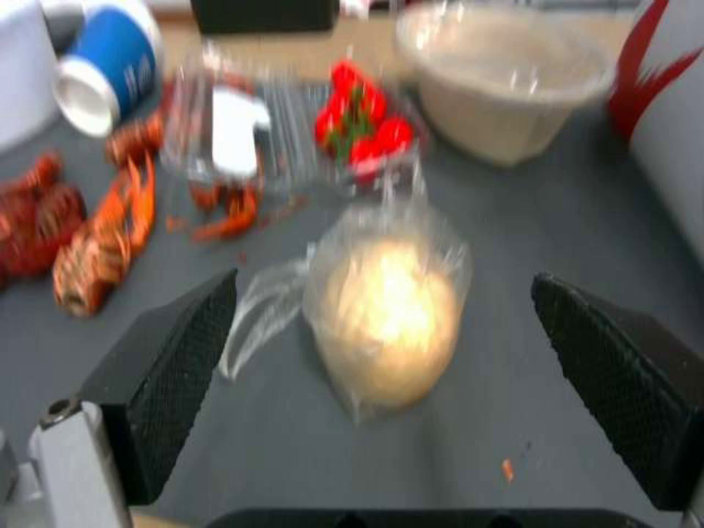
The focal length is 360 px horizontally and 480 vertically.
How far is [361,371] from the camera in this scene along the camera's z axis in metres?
0.177

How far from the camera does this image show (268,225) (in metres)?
0.296

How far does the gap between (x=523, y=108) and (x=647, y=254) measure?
12.0 cm

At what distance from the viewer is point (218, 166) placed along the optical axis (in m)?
0.287

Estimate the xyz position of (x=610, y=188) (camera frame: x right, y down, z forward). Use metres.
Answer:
(0.224, -0.050, 0.309)

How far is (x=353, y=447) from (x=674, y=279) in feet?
0.766

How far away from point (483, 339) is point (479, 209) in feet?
0.361

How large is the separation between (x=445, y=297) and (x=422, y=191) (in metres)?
0.143

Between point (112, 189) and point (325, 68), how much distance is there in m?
0.307

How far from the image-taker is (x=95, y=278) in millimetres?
236

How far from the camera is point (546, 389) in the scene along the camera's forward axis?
0.196 meters

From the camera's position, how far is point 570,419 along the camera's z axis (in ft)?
0.606

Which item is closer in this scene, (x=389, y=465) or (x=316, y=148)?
(x=389, y=465)

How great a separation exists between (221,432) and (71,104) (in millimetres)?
364

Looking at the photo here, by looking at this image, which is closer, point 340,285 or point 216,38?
point 340,285

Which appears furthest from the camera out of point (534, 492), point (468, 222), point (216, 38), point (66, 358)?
point (216, 38)

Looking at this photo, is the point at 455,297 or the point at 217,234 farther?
the point at 217,234

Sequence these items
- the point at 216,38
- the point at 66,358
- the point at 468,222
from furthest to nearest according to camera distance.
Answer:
the point at 216,38 → the point at 468,222 → the point at 66,358

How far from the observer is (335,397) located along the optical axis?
19.9 centimetres

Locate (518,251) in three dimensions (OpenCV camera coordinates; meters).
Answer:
(0.123, -0.007, 0.265)

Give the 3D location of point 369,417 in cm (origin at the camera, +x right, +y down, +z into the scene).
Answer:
(0.8, 6.2, 19.1)

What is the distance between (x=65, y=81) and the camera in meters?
0.374

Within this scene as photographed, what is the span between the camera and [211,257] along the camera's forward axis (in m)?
0.278
